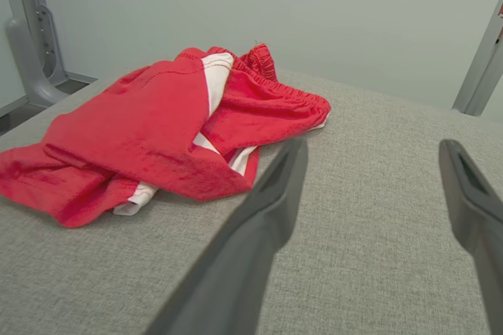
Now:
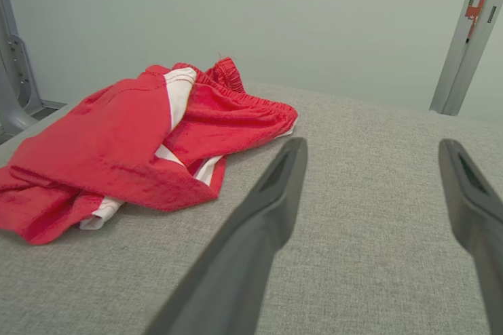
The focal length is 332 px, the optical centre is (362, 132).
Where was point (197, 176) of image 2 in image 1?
[232, 166]
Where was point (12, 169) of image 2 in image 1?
[46, 147]
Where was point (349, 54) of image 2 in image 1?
[375, 46]
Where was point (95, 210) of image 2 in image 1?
[131, 196]
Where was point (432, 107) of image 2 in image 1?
[454, 106]
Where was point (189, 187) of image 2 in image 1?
[226, 177]
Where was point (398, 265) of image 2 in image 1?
[435, 274]
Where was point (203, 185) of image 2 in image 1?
[239, 176]
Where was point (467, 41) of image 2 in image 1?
[497, 41]
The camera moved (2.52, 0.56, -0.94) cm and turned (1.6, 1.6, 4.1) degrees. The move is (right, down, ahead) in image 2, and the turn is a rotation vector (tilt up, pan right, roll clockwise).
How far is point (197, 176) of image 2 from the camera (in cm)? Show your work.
In image 1: (232, 166)
Lens distortion: small
Without the rotation = (232, 166) rotated by (-1.6, -1.6, -4.1) degrees = (224, 186)
Disparity in x = 224 - 197 = 27 px
Pixels from centre = 224 - 362 = -138 px
Depth = (focal length × move right - pixels from centre × move ahead) / disparity = (332 × 2.52 - (-138) × (-0.94)) / 27 = (836.64 - 129.72) / 27 = 706.92 / 27 = 26.2 cm
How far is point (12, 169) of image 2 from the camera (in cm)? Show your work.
In image 1: (46, 147)
Lens distortion: too large to triangulate
Depth ≈ 21.4 cm
